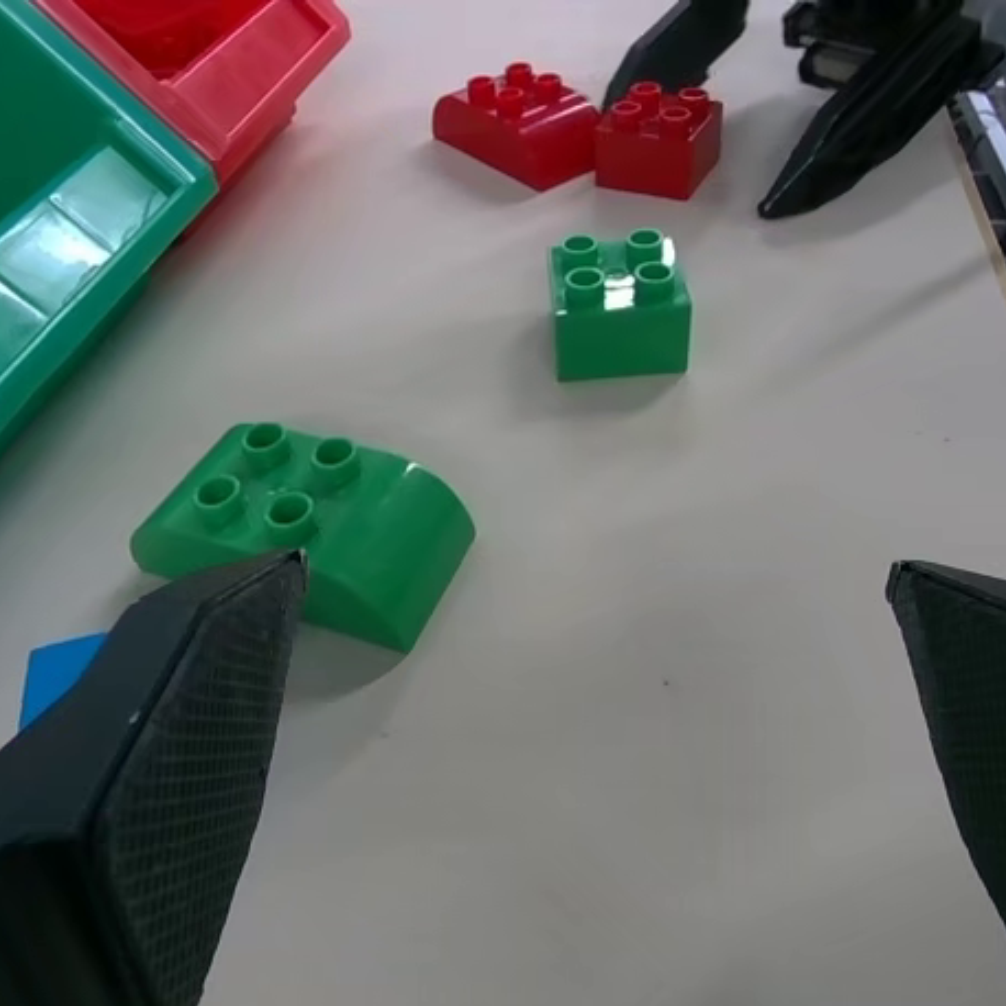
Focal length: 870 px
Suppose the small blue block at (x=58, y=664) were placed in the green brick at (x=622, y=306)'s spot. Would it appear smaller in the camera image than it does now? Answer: yes
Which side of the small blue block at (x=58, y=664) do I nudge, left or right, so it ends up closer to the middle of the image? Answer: left
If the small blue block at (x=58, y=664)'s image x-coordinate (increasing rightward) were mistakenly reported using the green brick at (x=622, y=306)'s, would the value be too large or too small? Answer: too large
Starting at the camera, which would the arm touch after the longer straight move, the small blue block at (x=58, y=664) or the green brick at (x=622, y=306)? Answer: the green brick
